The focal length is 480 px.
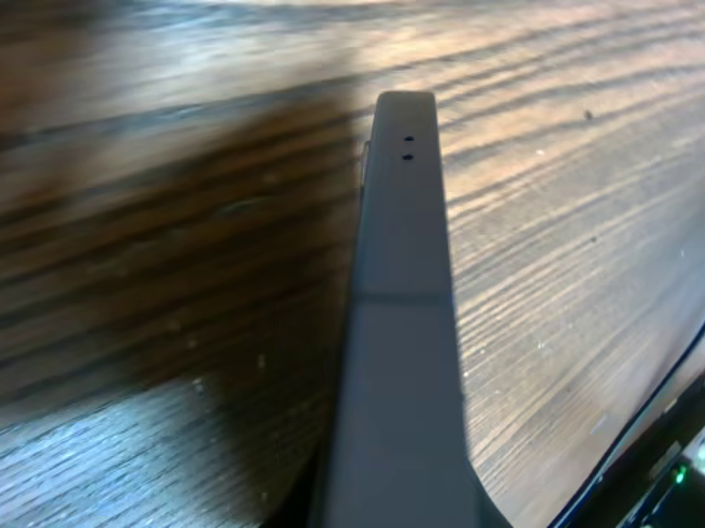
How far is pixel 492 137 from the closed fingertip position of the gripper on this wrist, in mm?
70

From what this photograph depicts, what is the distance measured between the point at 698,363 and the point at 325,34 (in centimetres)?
45.6

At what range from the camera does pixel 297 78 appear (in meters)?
0.074

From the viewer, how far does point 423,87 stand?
3.51 inches

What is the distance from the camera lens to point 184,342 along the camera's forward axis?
8.4cm

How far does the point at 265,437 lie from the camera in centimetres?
10.8

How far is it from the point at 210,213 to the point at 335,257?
0.091 feet

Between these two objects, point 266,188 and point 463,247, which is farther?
point 463,247

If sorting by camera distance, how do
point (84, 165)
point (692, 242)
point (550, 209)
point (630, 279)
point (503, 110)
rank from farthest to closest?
point (692, 242) → point (630, 279) → point (550, 209) → point (503, 110) → point (84, 165)

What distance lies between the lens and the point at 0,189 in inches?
2.31

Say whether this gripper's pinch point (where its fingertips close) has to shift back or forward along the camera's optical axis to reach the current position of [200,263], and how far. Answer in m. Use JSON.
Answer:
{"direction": "back", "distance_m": 0.017}

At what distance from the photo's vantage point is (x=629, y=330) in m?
0.236

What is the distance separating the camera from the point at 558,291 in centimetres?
16.5

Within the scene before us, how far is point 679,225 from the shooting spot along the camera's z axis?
0.209 m

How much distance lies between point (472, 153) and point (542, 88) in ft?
0.079

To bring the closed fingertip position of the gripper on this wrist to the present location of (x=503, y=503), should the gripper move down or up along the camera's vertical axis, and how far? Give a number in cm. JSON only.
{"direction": "down", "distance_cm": 9.0}

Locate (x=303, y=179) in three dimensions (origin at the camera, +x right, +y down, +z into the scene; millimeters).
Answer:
(-8, -15, 82)

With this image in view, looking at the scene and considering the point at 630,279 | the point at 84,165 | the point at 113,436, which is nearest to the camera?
the point at 84,165

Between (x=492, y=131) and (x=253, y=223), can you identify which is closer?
(x=253, y=223)

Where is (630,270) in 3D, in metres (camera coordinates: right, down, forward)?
(0.118, 0.003, 0.197)

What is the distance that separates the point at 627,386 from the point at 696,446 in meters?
0.208

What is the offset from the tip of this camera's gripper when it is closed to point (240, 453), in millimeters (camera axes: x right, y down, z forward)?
(-27, 8, 10)

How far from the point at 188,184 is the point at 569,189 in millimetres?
110

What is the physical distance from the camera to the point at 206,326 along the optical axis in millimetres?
85

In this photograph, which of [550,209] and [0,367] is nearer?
[0,367]

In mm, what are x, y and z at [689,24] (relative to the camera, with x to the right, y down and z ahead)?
(98, -70, 134)
